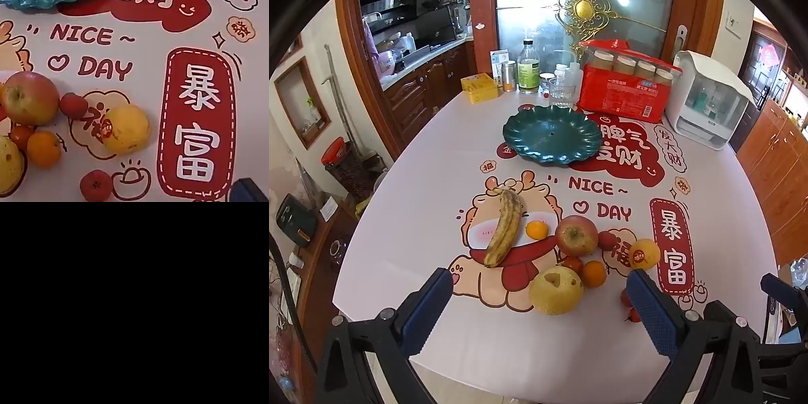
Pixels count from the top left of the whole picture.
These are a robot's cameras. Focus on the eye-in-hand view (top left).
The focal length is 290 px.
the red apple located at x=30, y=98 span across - 6.9 cm
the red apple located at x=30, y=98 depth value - 30.3 cm
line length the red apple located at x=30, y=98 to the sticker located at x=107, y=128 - 9.0 cm
